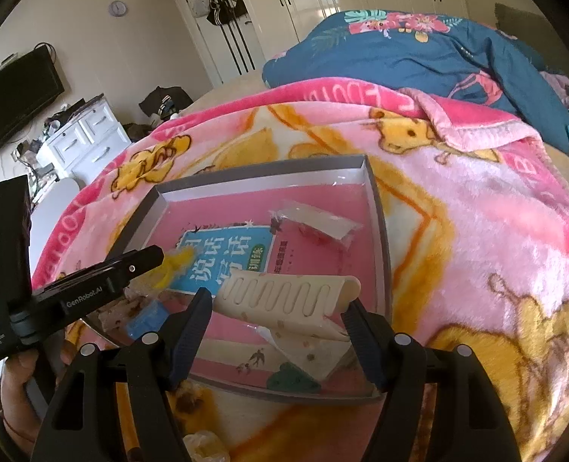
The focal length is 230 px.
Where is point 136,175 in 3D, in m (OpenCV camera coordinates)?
(-0.339, -0.129, 0.445)

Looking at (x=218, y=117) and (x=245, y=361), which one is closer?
(x=245, y=361)

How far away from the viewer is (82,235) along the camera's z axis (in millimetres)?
352

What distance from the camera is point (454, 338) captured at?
0.122m

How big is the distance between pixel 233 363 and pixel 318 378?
6.7cm

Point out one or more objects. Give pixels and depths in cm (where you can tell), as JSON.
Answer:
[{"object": "cream ridged hair clip", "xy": [286, 292], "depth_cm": 9.7}, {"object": "small clear packet", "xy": [316, 224]}]

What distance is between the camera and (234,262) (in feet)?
0.717

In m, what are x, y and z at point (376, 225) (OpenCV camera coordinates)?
(0.079, -0.005, 0.189)

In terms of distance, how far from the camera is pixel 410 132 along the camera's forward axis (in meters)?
0.283

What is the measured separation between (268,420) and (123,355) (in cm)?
11.5

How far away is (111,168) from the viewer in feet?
1.547

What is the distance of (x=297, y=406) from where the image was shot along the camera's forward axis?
0.126 m

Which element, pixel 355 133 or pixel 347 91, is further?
pixel 347 91

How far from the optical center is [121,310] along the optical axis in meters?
0.170

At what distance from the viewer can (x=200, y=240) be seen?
25.4cm

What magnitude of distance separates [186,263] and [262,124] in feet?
1.046

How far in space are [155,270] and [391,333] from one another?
0.221 metres

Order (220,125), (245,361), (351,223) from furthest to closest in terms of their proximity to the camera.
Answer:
(220,125)
(351,223)
(245,361)
